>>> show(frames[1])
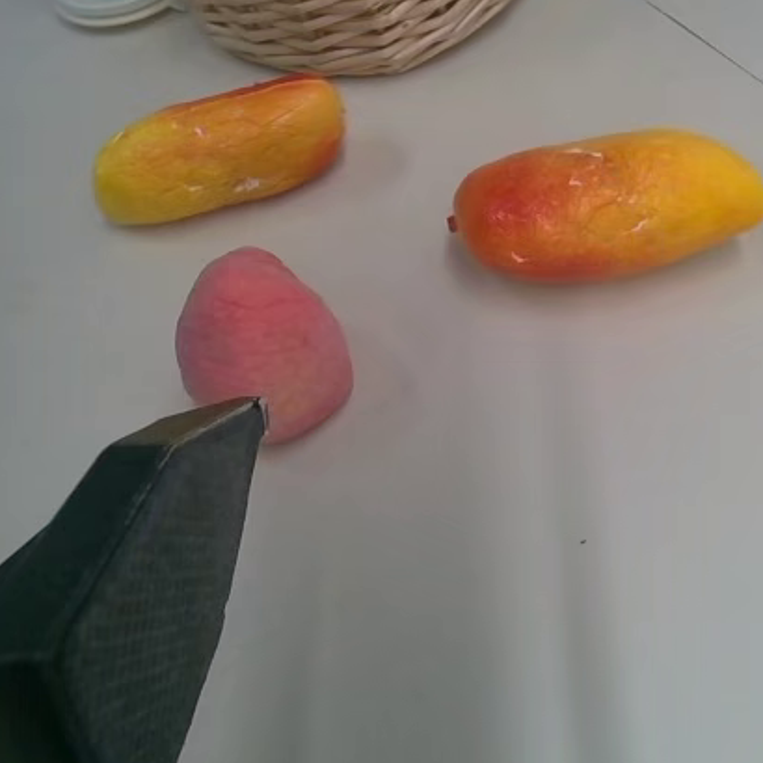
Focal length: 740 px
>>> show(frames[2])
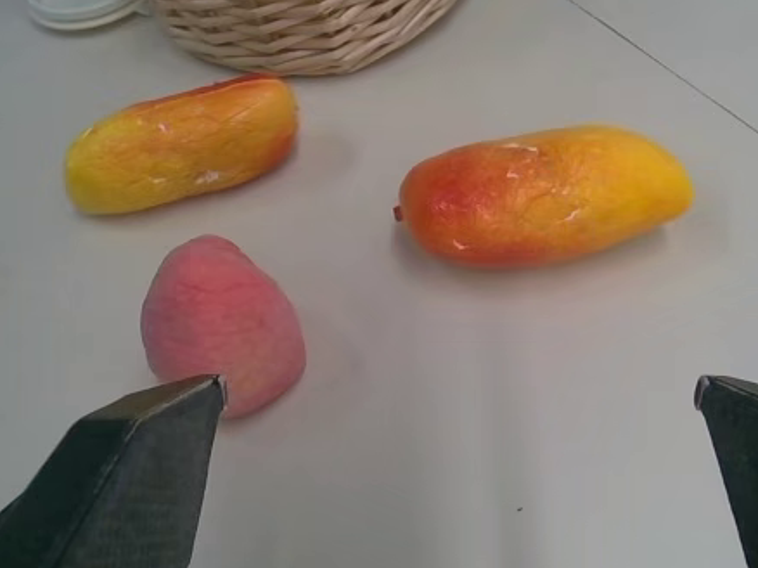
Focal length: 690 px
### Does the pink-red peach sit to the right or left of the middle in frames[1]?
left

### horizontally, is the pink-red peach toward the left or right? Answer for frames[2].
left

